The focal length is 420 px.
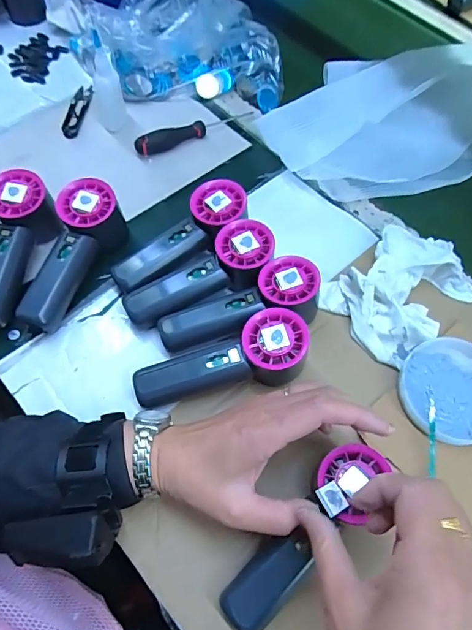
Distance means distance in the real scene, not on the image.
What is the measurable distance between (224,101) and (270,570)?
1.879 ft

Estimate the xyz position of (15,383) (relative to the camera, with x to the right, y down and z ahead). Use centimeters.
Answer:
(-20.1, 6.5, 39.0)

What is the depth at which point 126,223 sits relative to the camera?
486mm

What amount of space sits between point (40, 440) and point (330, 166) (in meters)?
0.43

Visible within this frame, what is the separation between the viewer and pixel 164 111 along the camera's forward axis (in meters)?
0.60

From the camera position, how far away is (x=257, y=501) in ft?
0.89

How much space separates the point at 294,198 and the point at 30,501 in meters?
0.41

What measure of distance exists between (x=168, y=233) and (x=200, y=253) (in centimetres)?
4.2

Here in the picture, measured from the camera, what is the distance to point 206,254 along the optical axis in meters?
0.42

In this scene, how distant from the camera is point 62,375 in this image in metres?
0.39

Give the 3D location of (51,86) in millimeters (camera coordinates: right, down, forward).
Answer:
(-247, -304, 607)

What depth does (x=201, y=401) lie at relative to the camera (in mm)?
382

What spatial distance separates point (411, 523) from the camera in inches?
7.99

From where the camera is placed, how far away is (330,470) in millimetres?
308

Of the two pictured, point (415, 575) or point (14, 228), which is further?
point (14, 228)

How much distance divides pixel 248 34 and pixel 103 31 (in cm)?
19.3

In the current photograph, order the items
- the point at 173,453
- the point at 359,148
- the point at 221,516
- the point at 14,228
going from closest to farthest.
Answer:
the point at 221,516 → the point at 173,453 → the point at 14,228 → the point at 359,148

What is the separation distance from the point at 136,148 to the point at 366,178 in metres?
0.28

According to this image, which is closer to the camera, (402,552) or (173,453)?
(402,552)

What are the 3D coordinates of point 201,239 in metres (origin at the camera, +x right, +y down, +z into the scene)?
(-0.034, -0.073, 0.430)

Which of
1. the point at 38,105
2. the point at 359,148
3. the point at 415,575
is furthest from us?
the point at 38,105

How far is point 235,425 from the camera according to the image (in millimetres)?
284

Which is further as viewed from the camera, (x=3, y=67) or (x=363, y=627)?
(x=3, y=67)
